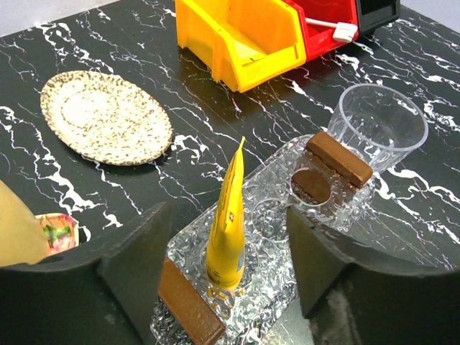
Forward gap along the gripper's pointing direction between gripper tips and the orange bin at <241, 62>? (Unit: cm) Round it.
25

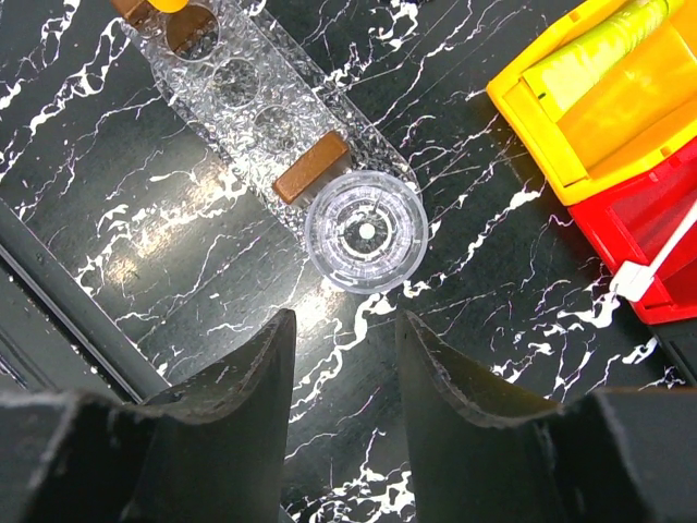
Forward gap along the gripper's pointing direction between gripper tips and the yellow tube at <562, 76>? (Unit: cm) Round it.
24

